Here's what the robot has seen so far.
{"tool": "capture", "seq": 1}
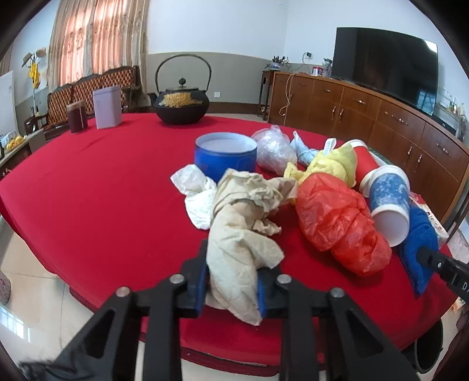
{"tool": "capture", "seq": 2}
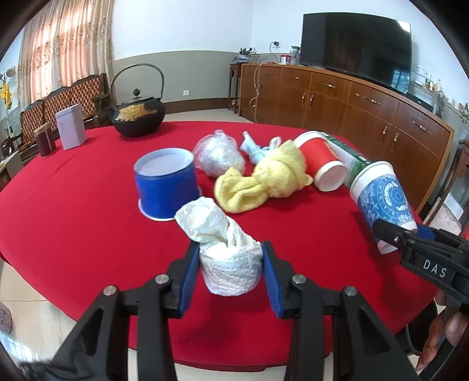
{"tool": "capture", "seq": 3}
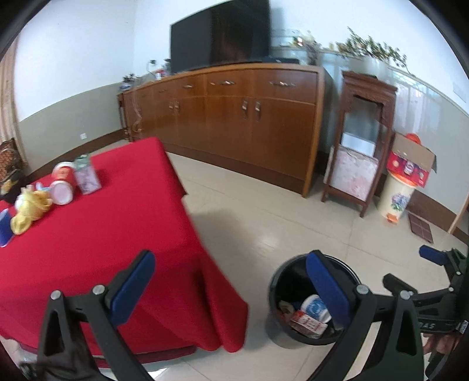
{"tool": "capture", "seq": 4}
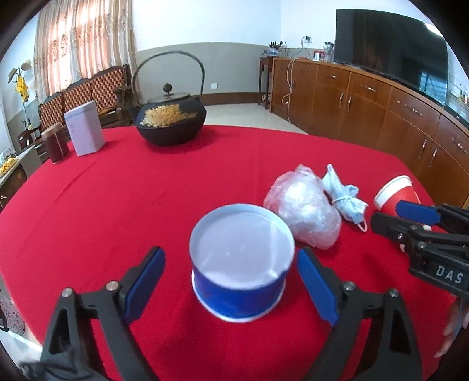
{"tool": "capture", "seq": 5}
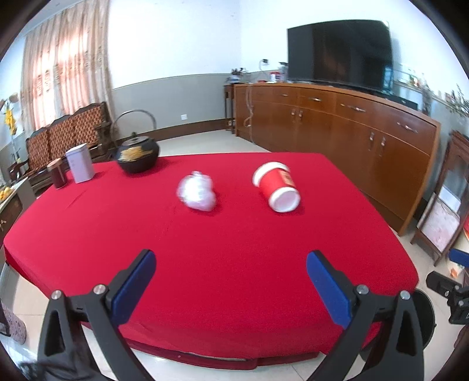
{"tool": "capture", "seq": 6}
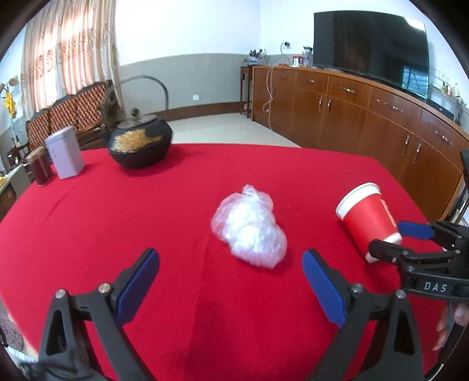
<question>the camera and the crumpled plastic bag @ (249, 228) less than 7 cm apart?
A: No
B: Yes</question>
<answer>A</answer>
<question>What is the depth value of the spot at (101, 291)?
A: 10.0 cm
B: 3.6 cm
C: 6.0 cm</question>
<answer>C</answer>
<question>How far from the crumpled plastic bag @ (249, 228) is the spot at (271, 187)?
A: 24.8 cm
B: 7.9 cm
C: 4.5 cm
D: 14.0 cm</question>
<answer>D</answer>
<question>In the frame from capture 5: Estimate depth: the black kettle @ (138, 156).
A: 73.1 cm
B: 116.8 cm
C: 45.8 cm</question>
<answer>C</answer>
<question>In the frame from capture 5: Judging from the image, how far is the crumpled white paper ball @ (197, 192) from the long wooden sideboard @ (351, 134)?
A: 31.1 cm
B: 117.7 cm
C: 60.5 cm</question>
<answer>B</answer>
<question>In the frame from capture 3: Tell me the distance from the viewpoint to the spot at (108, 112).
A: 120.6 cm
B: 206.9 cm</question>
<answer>B</answer>
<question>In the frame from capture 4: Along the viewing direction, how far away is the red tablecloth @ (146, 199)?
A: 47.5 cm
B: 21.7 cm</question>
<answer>B</answer>
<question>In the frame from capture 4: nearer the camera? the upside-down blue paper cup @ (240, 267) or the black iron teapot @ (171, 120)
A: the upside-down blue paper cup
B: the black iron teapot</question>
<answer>A</answer>
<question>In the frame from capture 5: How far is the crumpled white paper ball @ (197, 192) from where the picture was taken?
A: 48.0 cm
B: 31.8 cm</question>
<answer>B</answer>
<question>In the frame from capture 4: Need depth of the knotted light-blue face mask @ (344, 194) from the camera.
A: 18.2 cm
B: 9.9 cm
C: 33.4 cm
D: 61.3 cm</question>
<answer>A</answer>
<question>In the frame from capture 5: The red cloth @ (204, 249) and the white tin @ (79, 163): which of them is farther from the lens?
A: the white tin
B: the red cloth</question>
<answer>A</answer>
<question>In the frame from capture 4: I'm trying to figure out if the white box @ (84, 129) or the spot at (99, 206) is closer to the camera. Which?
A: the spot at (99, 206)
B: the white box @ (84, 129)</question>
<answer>A</answer>
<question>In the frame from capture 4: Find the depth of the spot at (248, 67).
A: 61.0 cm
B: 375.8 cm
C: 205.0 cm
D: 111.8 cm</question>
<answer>C</answer>
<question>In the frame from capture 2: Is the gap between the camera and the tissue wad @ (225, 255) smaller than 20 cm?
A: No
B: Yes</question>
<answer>B</answer>
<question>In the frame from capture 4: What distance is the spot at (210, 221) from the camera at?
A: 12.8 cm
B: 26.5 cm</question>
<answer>A</answer>
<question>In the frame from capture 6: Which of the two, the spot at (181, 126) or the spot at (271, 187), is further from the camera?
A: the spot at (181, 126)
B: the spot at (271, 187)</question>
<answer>A</answer>
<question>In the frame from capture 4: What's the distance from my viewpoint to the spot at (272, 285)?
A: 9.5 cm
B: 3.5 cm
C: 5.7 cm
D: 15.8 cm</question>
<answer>A</answer>
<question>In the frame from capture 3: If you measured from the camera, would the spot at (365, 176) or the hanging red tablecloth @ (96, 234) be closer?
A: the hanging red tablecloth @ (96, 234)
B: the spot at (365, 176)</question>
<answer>A</answer>
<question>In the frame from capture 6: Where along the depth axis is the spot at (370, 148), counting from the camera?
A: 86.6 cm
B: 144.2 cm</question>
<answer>A</answer>
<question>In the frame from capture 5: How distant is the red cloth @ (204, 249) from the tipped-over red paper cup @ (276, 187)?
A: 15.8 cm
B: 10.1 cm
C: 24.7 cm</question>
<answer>A</answer>
